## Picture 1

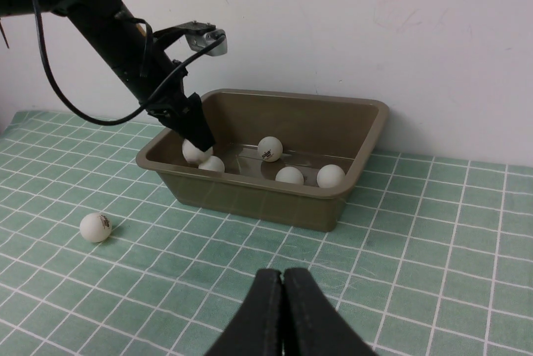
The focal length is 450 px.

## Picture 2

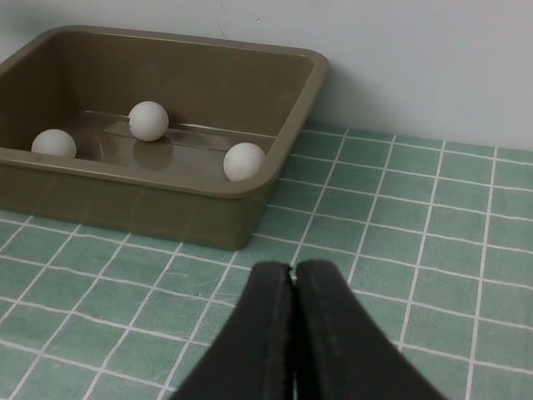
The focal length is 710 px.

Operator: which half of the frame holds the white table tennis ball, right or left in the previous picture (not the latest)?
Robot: left
